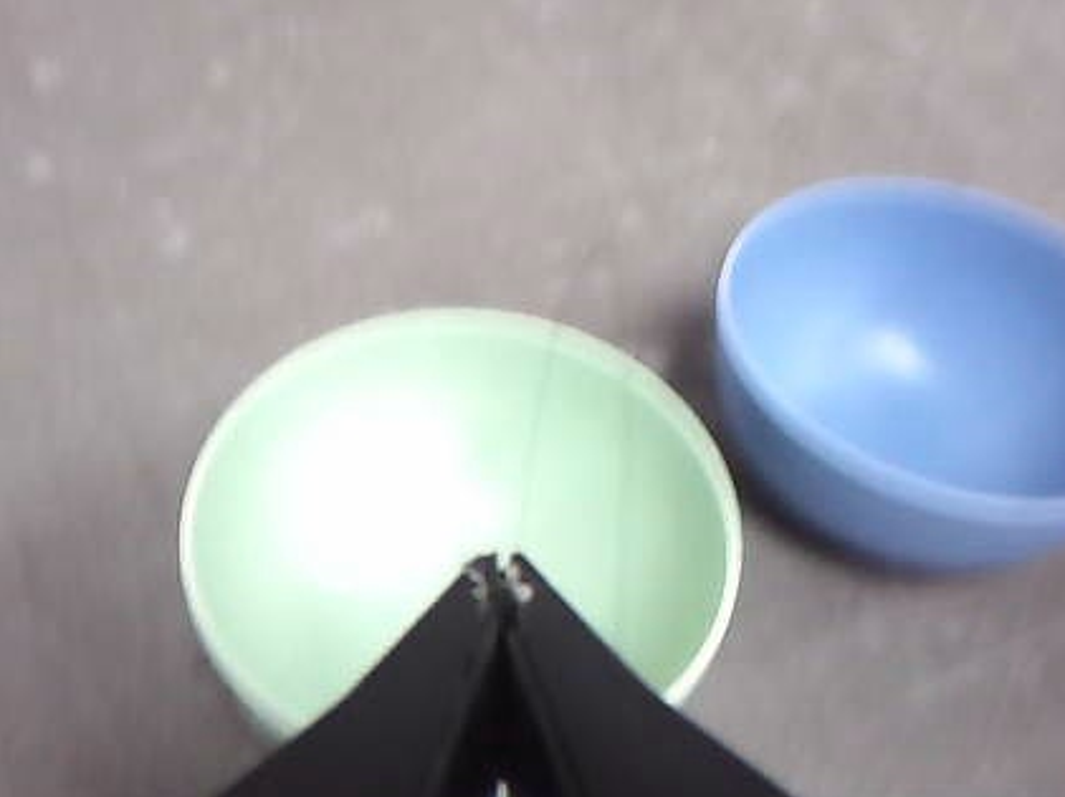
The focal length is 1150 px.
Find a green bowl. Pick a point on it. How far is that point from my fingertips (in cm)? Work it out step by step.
Where the fingertips would meet: at (499, 592), depth ≈ 13.3 cm
Green bowl: at (456, 509), depth ≈ 38.3 cm
Forward = object depth − fingertip depth = 38.3 − 13.3 = 25.0 cm
Right of the fingertips ≈ -1.4 cm
Down from the fingertips ≈ 2.3 cm
Straight-line distance = √(forward² + right² + down²) = √(25.0² + (-1.4)² + 2.3²) = 25.1 cm
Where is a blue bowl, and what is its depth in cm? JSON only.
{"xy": [949, 368], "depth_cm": 44.0}
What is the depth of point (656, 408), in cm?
34.2
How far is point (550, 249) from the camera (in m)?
0.504
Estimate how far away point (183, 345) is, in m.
0.449
